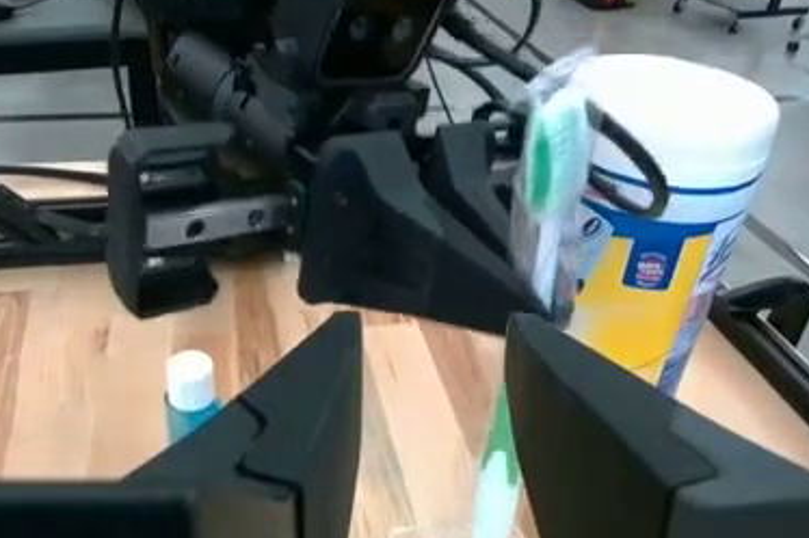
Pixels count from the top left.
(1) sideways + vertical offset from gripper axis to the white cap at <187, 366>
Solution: left: 9.8 centimeters / down: 13.0 centimeters
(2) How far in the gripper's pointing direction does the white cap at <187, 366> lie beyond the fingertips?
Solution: 19.7 centimeters
